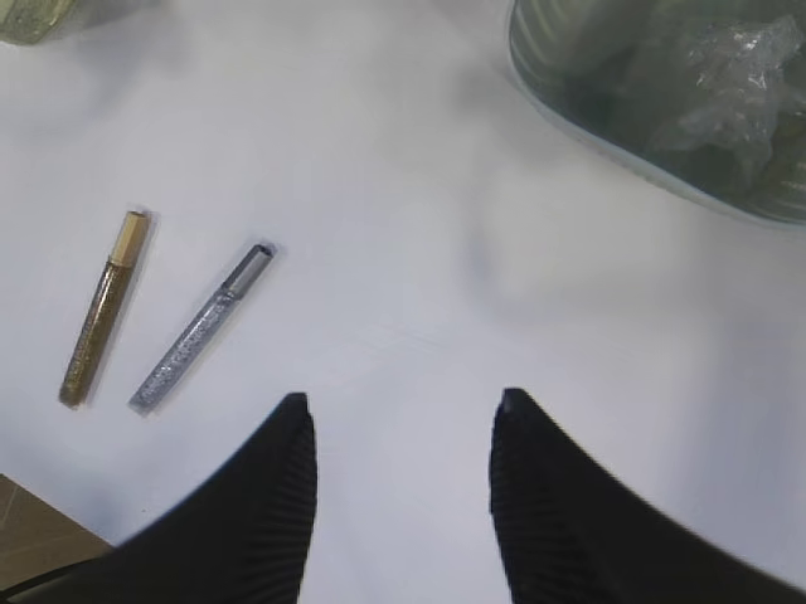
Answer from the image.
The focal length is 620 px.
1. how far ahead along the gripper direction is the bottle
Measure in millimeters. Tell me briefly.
303 mm from the fingertips.
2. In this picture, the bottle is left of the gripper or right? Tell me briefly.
Pretty sure it's left.
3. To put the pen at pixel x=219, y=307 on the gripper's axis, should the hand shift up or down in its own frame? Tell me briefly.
Go down.
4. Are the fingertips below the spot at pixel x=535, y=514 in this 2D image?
No.
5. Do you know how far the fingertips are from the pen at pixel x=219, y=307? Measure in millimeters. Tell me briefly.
Distance is 261 mm.
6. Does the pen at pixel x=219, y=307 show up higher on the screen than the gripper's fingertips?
Yes.
